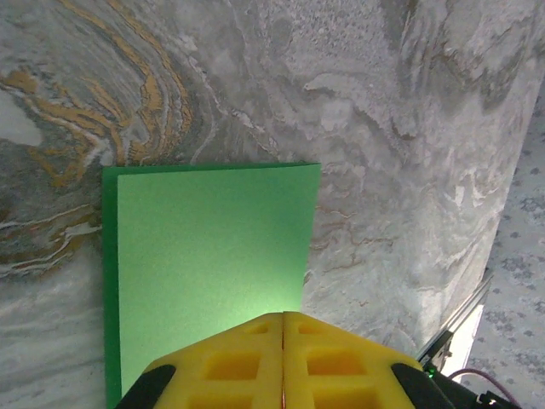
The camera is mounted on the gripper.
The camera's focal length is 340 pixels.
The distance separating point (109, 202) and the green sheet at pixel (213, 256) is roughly 43mm.
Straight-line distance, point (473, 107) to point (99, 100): 307mm.
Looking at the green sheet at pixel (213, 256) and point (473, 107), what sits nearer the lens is the green sheet at pixel (213, 256).
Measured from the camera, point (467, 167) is 329mm away.
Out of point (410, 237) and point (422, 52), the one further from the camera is point (410, 237).
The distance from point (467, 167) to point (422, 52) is 170mm.
